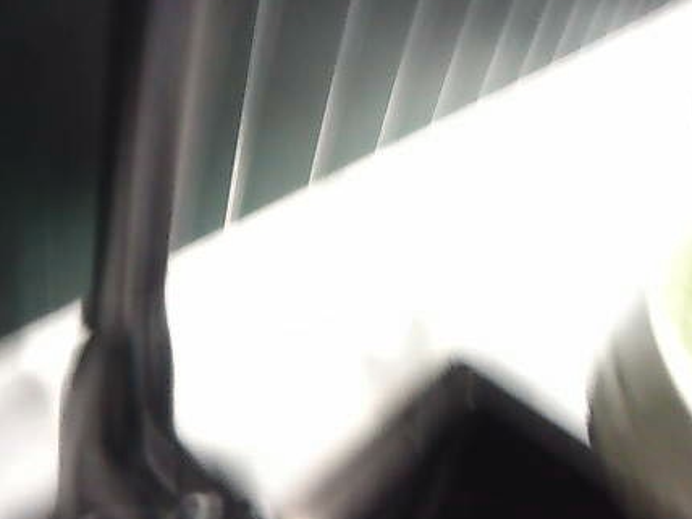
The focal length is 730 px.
**Question:** Out of point (325, 293) and point (443, 199), which is closer in? Answer in a sentence.
**Answer:** Pretty sure it's point (325, 293).

**Question:** How far back from the lens is point (8, 97)? Answer in a sentence.
**Answer:** I'd estimate 247 millimetres.

**Question:** Depth of point (188, 306) from the viewer? Tell me briefly.
**Answer:** Estimated at 412 millimetres.

**Question:** Give me the depth of point (109, 8). Tell me briefly.
**Answer:** Close to 263 millimetres.

**Question:** Can you tell me which is farther away, point (172, 149) or point (228, 96)? Answer in a sentence.
**Answer:** My answer is point (228, 96).

**Question:** Point (109, 8) to point (325, 293), how far? Tell me briefly.
**Answer:** About 250 millimetres, straight-line.

**Question:** How far do you reckon point (8, 97) is from point (188, 306)? Tell me briefly.
**Answer:** Around 187 millimetres, point to point.

